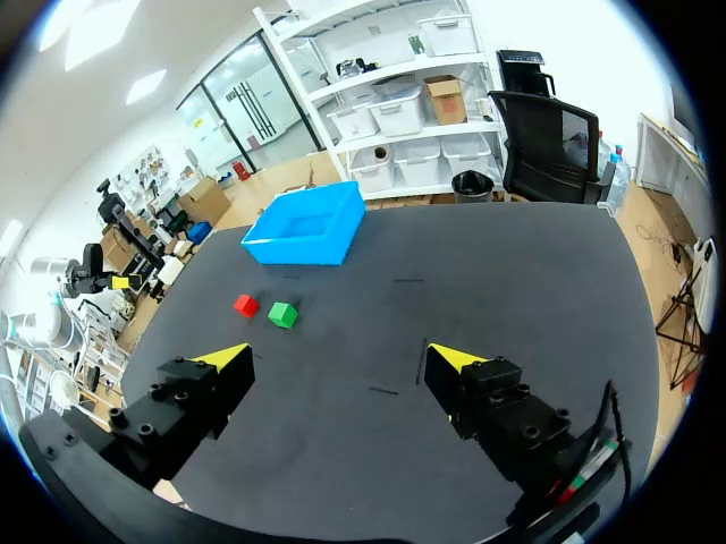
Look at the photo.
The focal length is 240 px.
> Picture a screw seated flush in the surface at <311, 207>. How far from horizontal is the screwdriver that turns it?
6°
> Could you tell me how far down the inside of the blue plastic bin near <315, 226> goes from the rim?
69 mm
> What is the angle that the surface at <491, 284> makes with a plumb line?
90°
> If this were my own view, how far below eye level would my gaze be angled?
45°
